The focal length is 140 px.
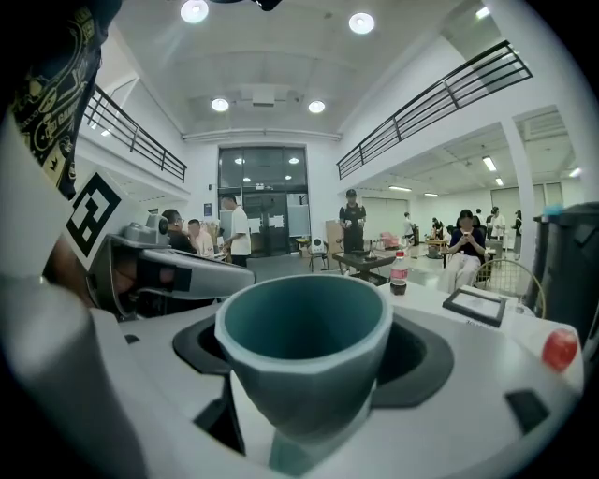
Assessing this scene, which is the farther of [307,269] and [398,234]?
[398,234]

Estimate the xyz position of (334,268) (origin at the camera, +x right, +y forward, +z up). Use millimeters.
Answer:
(737, 3338, -793)

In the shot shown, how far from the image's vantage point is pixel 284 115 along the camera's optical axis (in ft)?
13.663

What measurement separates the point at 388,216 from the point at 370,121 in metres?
3.900

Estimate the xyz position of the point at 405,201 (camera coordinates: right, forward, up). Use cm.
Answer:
(479.4, 579.2, 158.7)

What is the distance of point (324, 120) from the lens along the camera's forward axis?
4.484m

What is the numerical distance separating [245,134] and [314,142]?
2.735 metres

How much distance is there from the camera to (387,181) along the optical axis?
3.961 metres

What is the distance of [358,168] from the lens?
4.084 m

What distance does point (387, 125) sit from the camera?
2.789 m

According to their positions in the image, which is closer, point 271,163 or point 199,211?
point 199,211

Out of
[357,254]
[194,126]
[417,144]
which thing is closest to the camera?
[357,254]

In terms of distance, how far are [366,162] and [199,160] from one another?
228.01 inches

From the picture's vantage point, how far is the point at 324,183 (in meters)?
5.452

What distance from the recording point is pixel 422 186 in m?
4.148

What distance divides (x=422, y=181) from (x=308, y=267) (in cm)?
459.3

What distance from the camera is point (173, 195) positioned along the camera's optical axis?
11.143 ft
